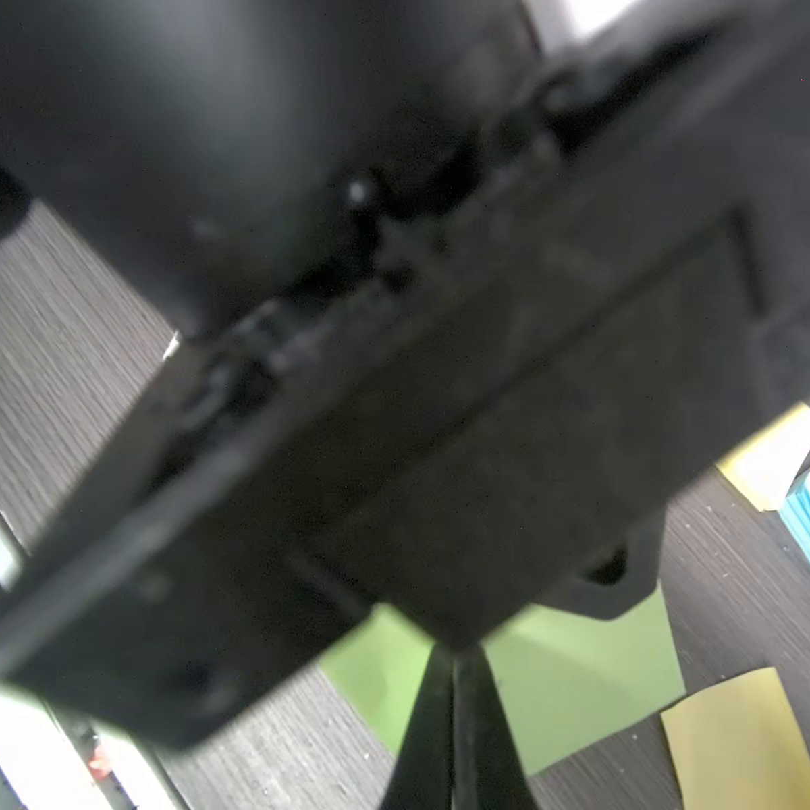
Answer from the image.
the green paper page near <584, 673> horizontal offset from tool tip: right by 3.0 centimeters
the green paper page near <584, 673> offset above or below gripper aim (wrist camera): down by 1.9 centimeters
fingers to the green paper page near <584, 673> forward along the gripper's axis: 1.2 centimeters
